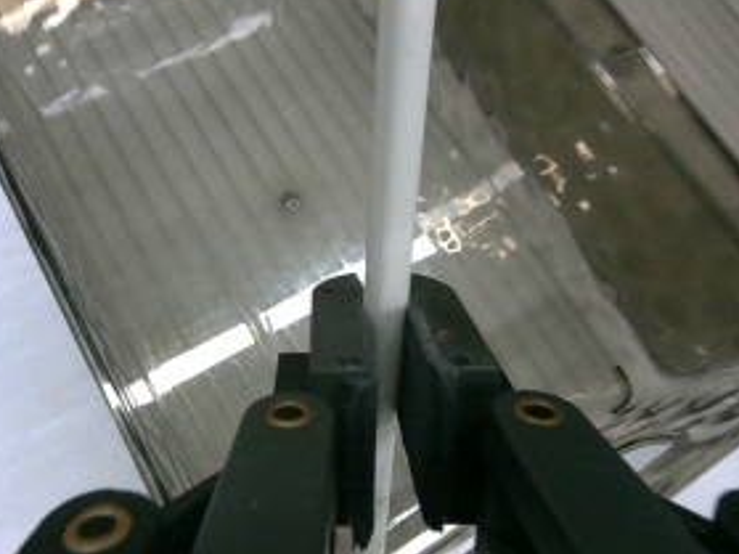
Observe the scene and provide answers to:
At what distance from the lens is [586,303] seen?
0.740 ft

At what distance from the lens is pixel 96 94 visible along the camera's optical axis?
217 millimetres

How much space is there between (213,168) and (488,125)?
10.6 centimetres

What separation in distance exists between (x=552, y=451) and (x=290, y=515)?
30 mm

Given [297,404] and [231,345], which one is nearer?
[297,404]

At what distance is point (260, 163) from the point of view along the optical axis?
219mm

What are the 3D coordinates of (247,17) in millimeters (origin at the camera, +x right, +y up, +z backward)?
(-52, 110, -240)

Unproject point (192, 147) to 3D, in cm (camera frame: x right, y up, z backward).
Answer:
(-6.8, 5.0, -21.7)

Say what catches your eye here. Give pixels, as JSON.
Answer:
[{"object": "white chopstick", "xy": [398, 163]}]

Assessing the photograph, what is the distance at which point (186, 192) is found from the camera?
211 mm

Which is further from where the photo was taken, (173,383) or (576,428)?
(173,383)

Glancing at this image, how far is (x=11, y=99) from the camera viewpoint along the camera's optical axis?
0.689 feet

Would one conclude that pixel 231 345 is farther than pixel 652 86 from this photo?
Yes

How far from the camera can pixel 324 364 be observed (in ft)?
0.264

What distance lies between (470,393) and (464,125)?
176 millimetres

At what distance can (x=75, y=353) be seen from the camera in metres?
0.186

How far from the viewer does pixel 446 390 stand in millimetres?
76

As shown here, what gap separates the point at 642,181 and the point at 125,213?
172 millimetres
